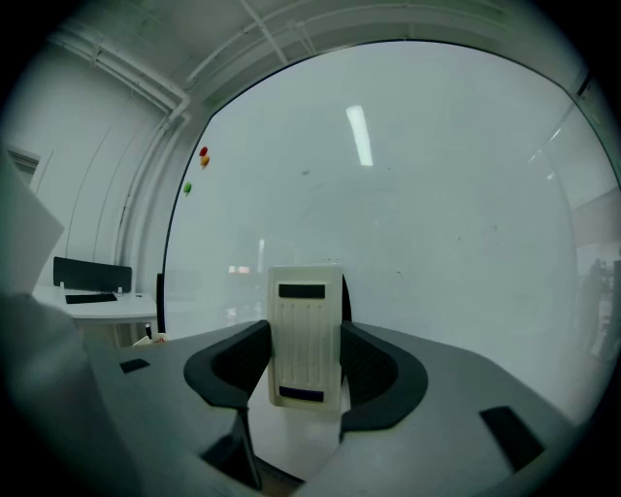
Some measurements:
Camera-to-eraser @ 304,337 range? The distance from the camera to the eraser @ 304,337 comes out to 87 mm.
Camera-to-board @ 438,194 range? The distance from the camera to the board @ 438,194 comes out to 92 mm.
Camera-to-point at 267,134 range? The distance from the camera to the point at 267,134 comes out to 188 mm.
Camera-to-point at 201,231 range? The distance from the camera to the point at 201,231 comes out to 221 mm.
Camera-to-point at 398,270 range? The distance from the camera to the point at 398,270 comes out to 100 mm.
